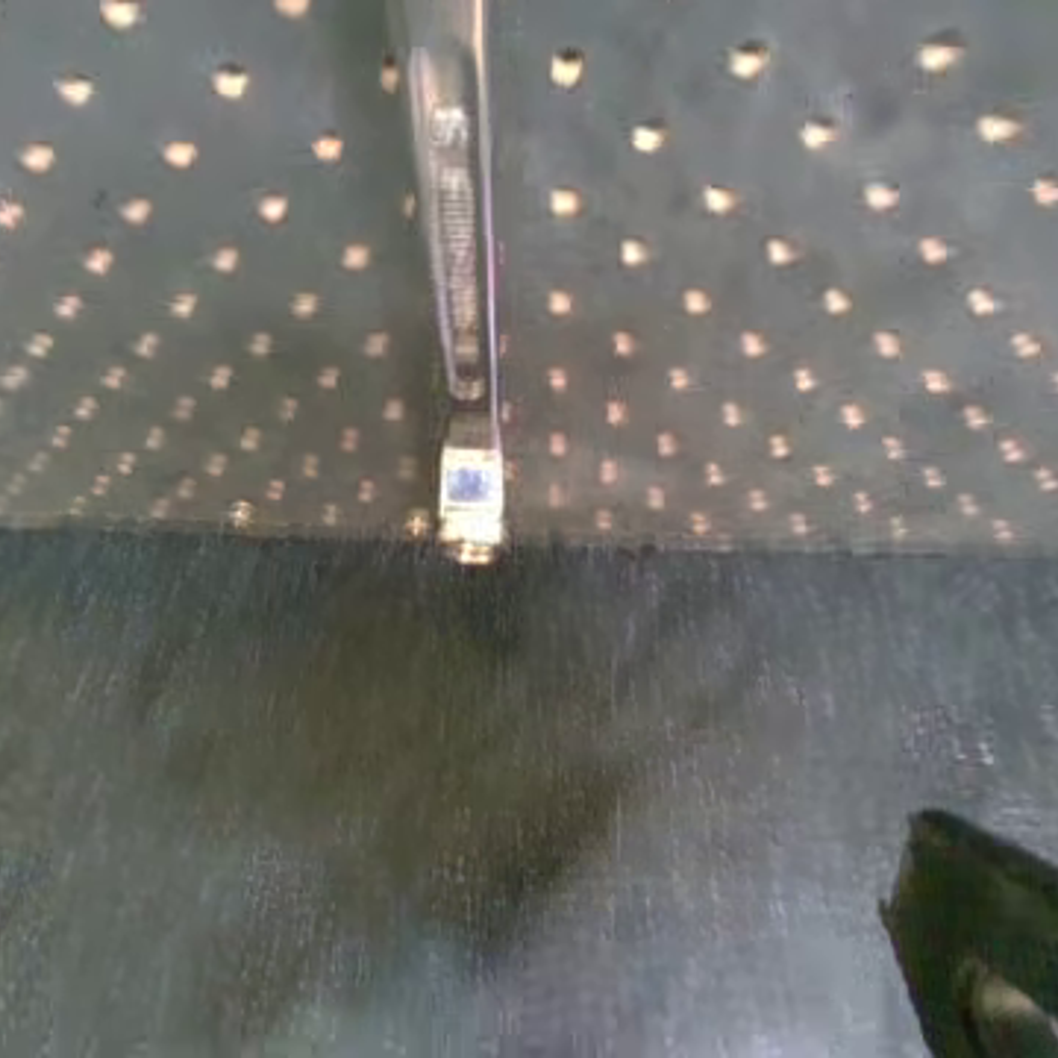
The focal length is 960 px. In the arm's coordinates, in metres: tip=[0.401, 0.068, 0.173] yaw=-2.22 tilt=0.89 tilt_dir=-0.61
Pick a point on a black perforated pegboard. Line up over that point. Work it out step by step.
Black perforated pegboard: at (962, 265)
Going straight down, the gripper lands at: (474, 928)
Error right in the image ≈ 0.090 m
Error up in the image ≈ 0.110 m
Image right, in the arm's axes = (cos(yaw), sin(yaw)) = (cos(-2.22), sin(-2.22)) = (-0.605, -0.797)
Image up, in the arm's axes = (-sin(yaw), cos(yaw)) = (0.797, -0.605)
Move = error right · image right + error up · image up = 0.090 · (-0.605, -0.797) + 0.110 · (0.797, -0.605) = (0.033, -0.138) m
Goal = tip + move = (0.401, 0.068) + (0.033, -0.138) = (0.434, -0.070) m
Distance to move = √(0.033² + (-0.138)²) = 0.142 m
Lined up already (within 0.02 m)? 0.142 ≥ 0.02, so no
